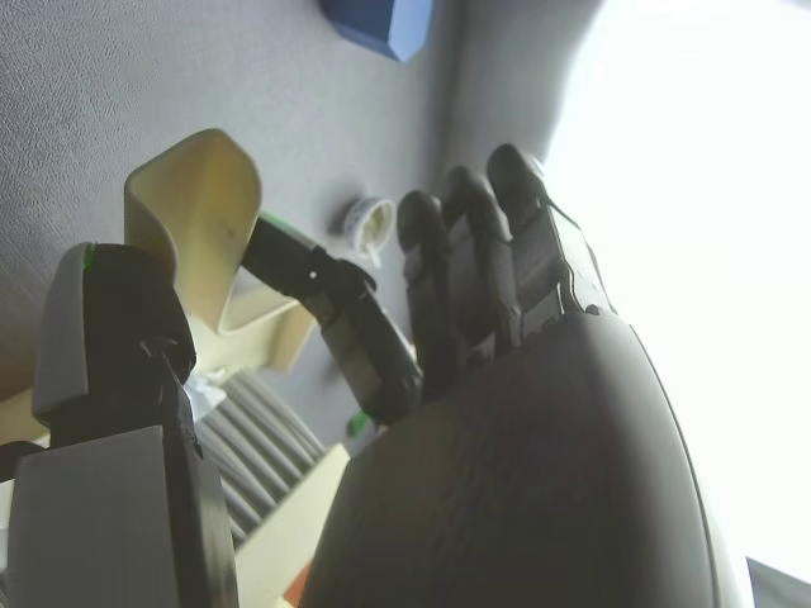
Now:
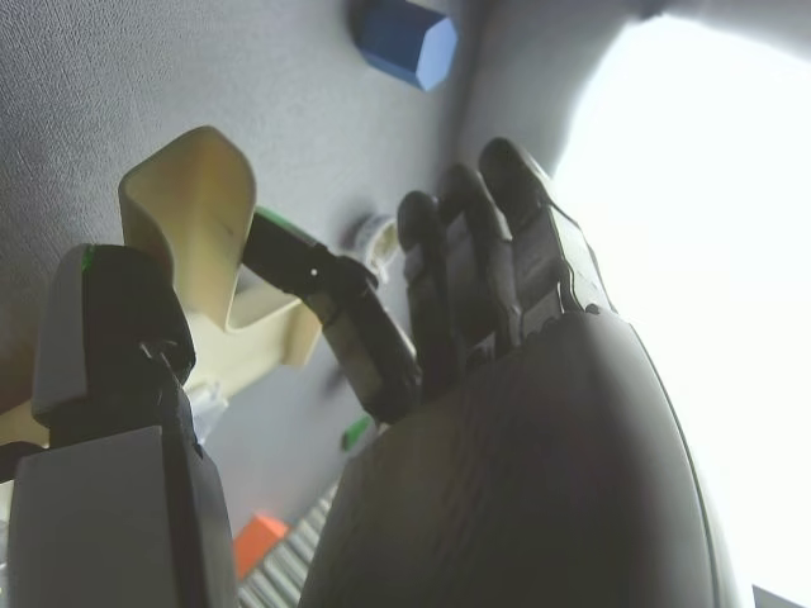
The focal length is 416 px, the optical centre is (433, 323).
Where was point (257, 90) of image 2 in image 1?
[223, 69]
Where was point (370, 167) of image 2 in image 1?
[354, 148]
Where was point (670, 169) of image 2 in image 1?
[669, 136]
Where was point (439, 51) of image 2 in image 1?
[413, 17]
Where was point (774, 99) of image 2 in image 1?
[775, 55]
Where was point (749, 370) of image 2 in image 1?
[758, 345]
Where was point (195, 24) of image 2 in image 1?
[147, 1]
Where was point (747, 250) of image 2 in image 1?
[751, 219]
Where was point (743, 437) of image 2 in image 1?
[753, 414]
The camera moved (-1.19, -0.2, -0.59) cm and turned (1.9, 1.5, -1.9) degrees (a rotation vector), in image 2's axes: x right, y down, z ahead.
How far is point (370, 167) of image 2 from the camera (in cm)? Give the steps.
Same point in image 1: (354, 148)
Lens distortion: small
With the camera's turn undone = (354, 148) rotated by (-1.9, -1.5, 1.9) degrees = (349, 161)
Disparity in x = 349 - 370 = -21 px
Pixels from centre = 349 - 433 = -84 px
Depth = (focal length * move right - pixels from centre * move ahead) / disparity = (416 * (-1.19) - (-84) * (-0.59)) / (-21) = (-495.04 - 49.56) / (-21) = -544.6 / (-21) = 25.9 cm
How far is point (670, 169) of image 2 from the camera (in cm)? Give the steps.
Same point in image 1: (669, 136)
Lens distortion: small
With the camera's turn undone = (669, 136) rotated by (-1.9, -1.5, 1.9) degrees = (657, 162)
Disparity in x = 657 - 670 = -13 px
Pixels from centre = 657 - 433 = 224 px
Depth = (focal length * move right - pixels from centre * move ahead) / disparity = (416 * (-1.19) - 224 * (-0.59)) / (-13) = (-495.04 - (-132.16)) / (-13) = -362.88 / (-13) = 27.9 cm
